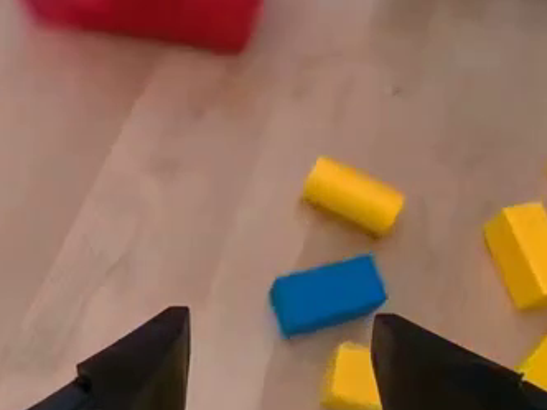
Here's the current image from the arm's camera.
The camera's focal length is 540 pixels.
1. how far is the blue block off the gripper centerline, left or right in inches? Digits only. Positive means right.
1.5
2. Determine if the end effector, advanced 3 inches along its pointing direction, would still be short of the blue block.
Yep.
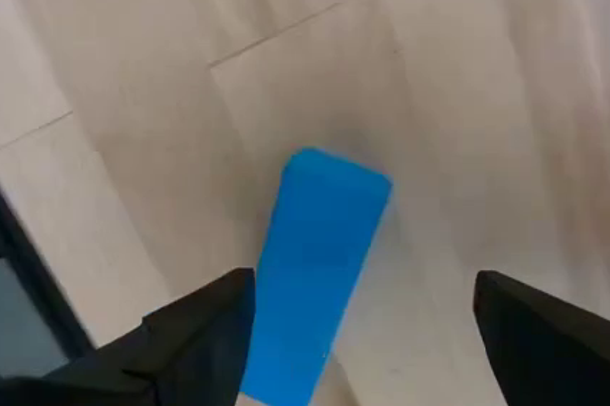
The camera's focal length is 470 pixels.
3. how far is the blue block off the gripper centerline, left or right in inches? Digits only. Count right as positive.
-0.5
